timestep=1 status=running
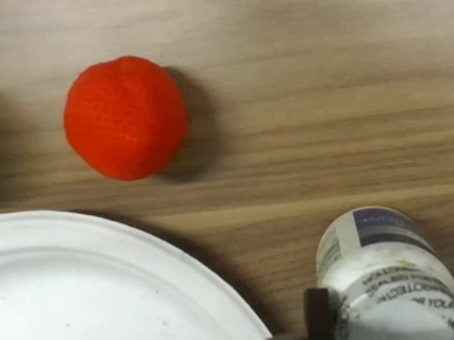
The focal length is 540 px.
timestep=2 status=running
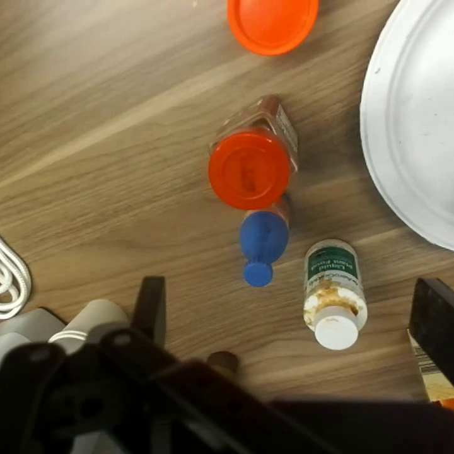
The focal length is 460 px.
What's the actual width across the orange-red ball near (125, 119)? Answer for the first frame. Best guess: 4.4 cm.
